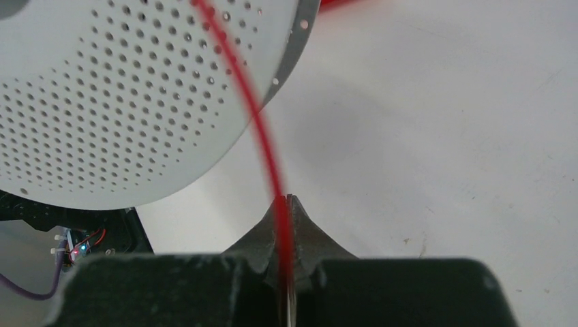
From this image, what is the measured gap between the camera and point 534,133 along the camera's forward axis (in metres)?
0.259

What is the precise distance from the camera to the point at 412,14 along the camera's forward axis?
0.380 m

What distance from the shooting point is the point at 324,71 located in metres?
0.401

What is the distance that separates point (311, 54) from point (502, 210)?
1.014ft

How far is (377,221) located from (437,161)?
0.084m

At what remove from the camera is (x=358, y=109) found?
35.0 cm

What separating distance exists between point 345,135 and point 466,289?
1.049 ft

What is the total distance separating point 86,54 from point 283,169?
0.282 metres

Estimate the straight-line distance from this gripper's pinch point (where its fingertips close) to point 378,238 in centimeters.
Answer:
16.3

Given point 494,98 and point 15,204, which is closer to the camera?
point 494,98

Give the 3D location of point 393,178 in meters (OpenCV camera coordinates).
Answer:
(0.109, 0.016, 0.295)

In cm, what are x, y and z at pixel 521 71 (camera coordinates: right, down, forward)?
(23.7, -9.1, 28.8)

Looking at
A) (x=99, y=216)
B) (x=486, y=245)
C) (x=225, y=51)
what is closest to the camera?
(x=225, y=51)

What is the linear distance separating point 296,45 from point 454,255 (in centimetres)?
22.1

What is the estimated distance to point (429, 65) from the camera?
0.335 m

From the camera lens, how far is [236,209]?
36.1 centimetres

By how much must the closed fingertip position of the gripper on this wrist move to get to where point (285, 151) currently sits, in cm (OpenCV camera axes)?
(0.1, -3.2, 21.9)

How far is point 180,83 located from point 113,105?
0.024m

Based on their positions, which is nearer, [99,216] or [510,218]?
[510,218]

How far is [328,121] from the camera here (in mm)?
361

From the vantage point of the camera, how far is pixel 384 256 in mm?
266

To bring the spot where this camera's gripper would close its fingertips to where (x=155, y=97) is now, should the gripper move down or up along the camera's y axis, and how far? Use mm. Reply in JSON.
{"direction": "up", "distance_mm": 37}

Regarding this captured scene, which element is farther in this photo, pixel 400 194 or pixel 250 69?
pixel 400 194

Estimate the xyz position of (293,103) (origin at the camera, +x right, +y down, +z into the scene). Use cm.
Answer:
(1.0, -8.2, 39.9)

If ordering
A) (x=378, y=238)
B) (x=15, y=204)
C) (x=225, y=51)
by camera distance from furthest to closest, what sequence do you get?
(x=15, y=204), (x=378, y=238), (x=225, y=51)

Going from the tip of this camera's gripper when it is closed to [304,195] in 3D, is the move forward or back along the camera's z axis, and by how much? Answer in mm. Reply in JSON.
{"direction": "forward", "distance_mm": 180}

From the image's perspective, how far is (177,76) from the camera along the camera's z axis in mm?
84
